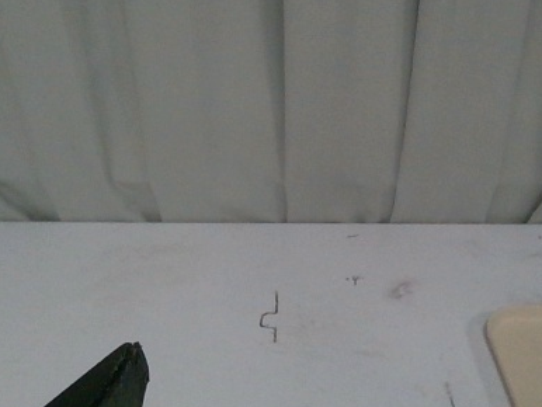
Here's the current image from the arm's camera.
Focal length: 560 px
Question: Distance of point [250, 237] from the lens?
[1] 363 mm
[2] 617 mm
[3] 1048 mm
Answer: [2] 617 mm

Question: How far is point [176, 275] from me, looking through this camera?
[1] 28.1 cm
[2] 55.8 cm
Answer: [2] 55.8 cm

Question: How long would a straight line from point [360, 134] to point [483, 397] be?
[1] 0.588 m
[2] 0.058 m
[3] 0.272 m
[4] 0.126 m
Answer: [3] 0.272 m

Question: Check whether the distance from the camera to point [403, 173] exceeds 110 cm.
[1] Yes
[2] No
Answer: [2] No

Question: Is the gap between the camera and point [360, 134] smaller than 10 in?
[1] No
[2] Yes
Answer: [1] No

